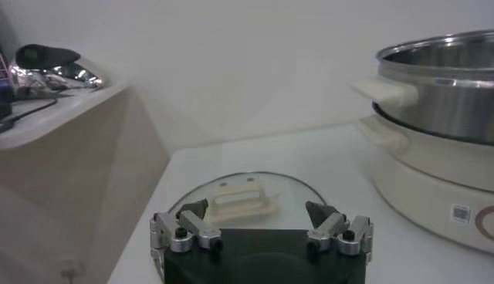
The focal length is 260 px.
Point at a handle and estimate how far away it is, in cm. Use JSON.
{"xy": [390, 92], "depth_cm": 28.8}
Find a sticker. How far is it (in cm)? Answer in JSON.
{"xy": [460, 213], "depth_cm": 29.1}
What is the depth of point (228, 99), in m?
0.662
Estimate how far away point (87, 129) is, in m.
0.687
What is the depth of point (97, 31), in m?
0.587
